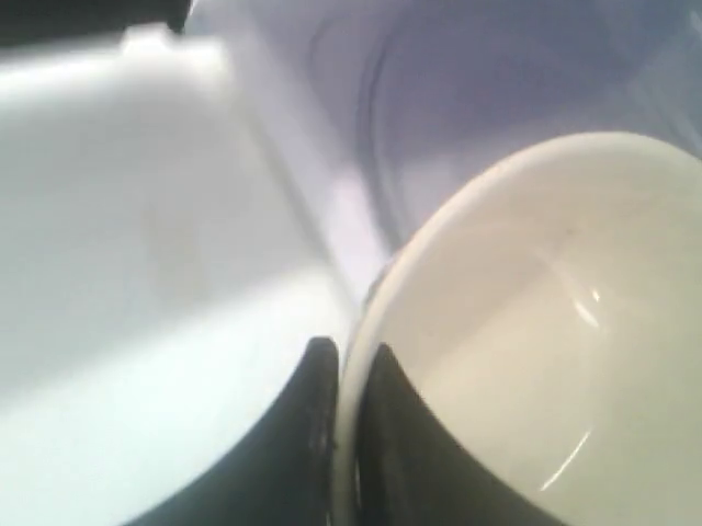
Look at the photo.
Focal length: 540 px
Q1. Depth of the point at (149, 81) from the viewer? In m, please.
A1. That's 0.240 metres.

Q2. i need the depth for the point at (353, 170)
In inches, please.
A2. It's about 10.5 inches away.

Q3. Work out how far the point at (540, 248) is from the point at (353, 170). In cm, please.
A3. I'd say 13.1 centimetres.

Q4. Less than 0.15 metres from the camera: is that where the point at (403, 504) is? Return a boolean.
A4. True

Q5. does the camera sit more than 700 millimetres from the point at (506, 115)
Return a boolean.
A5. False

